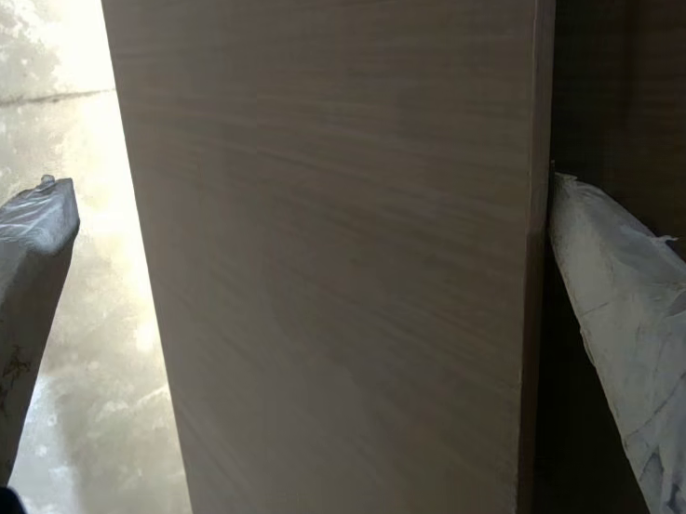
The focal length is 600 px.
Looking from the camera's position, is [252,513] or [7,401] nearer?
[7,401]

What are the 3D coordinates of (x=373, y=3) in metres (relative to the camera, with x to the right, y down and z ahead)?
(0.006, -0.056, 0.133)

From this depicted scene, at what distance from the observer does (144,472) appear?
613 millimetres

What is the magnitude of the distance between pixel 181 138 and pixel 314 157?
0.301 ft

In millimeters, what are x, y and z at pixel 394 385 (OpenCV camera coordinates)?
(13, 35, 167)

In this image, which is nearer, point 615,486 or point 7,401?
point 7,401

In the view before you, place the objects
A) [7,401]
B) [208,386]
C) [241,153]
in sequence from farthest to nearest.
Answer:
[208,386] → [241,153] → [7,401]

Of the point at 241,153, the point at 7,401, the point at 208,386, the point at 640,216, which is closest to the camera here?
the point at 7,401

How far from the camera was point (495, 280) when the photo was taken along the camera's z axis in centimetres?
12.9

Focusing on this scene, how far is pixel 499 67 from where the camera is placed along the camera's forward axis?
113 mm

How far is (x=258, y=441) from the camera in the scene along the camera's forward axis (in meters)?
0.255

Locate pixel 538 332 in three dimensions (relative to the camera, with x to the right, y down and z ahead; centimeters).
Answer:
(3.9, 1.5, 13.1)

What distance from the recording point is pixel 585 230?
0.356ft

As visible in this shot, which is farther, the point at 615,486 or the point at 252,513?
the point at 252,513

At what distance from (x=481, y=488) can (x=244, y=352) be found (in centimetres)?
11.7

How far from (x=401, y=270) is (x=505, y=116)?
49 mm

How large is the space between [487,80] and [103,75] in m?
0.459

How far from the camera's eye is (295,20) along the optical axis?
155 millimetres

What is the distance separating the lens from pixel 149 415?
1.969ft

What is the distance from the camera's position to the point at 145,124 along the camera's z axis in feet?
0.861

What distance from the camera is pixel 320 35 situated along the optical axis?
0.489 ft

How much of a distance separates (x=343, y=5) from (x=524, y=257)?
71 millimetres

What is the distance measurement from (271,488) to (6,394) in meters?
0.195
